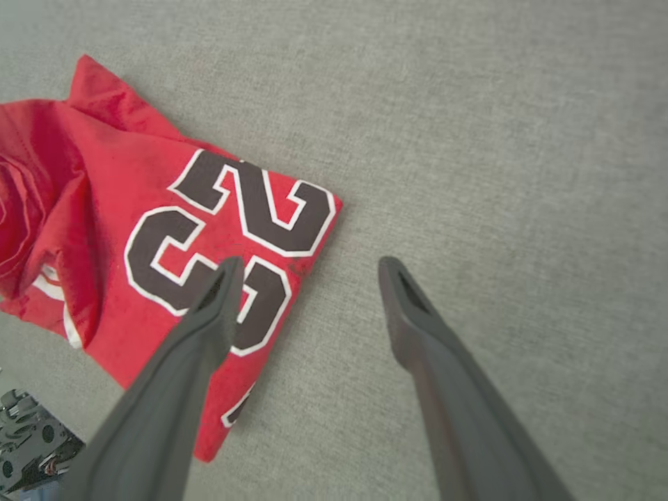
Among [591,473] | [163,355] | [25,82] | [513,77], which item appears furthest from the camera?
[25,82]

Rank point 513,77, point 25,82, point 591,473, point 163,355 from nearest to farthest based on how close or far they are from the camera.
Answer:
1. point 163,355
2. point 591,473
3. point 513,77
4. point 25,82

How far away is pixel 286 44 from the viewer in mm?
202

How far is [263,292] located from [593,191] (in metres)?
0.153

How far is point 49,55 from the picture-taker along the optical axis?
0.850 feet

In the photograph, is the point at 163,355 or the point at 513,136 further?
the point at 513,136

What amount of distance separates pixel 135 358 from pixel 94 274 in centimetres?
5.4

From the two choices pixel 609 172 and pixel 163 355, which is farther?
pixel 609 172

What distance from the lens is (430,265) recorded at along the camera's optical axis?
0.163m

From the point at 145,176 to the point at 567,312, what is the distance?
0.208m

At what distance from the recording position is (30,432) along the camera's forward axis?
0.447 m

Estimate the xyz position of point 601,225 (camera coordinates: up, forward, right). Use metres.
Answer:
(0.011, 0.151, 0.114)

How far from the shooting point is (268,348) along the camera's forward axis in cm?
15.9

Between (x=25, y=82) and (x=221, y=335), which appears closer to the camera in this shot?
(x=221, y=335)

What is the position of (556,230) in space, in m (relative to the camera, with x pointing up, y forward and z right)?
(0.009, 0.155, 0.097)

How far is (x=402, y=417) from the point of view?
15.9 cm

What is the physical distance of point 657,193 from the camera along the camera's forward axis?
0.149 metres

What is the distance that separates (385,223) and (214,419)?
0.407ft

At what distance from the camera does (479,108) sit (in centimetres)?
17.0

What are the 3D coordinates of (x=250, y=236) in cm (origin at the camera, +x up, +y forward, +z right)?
(0.7, 15.9, -4.0)

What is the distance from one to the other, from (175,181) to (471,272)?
0.151 metres

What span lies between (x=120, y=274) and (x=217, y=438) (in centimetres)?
9.4

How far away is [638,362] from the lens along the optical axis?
143 millimetres
